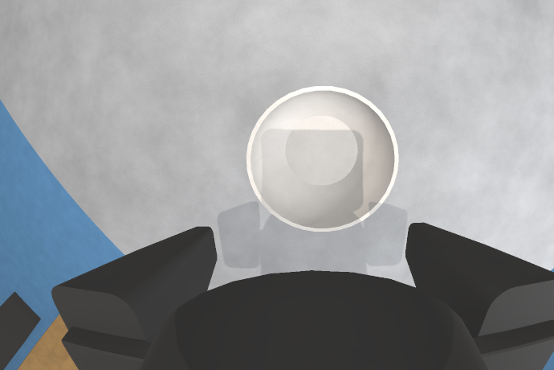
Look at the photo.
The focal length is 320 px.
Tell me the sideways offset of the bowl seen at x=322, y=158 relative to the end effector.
1.0cm right
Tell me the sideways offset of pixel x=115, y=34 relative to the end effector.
16.6cm left
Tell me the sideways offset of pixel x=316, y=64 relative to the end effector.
0.5cm right
